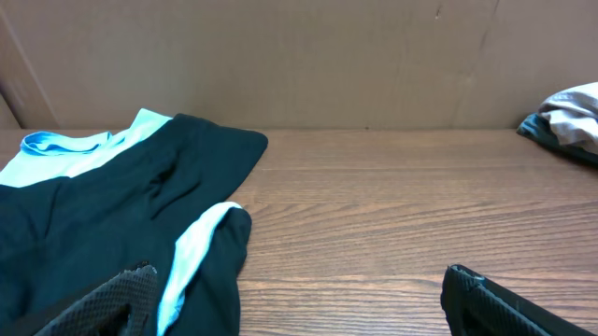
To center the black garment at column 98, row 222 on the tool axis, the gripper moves 21.0 centimetres left and 11.7 centimetres down.
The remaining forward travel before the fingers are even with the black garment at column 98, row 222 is 18.6 centimetres.
